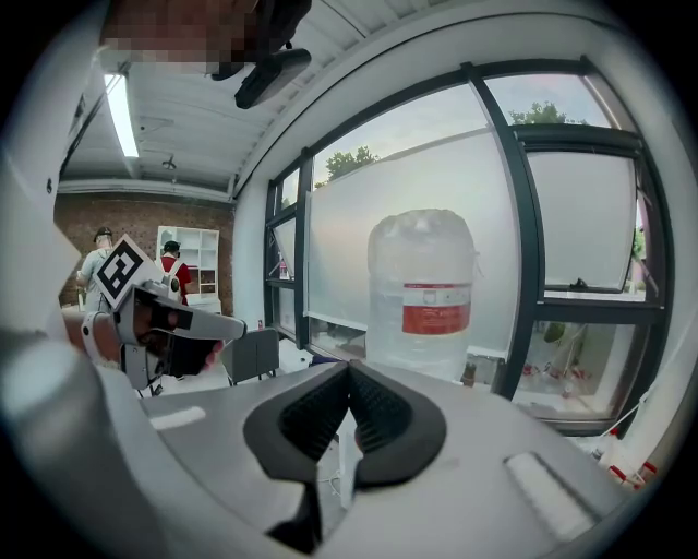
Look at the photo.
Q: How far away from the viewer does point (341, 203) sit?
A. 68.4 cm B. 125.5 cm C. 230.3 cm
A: B
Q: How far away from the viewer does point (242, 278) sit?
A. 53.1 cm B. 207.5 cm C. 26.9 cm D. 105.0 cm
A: B
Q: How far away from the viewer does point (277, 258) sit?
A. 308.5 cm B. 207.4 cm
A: B
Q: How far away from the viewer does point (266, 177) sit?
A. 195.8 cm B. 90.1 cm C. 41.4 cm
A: A
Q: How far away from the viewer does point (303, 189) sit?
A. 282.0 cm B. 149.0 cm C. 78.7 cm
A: B
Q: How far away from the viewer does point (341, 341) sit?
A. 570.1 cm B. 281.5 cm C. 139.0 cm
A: C
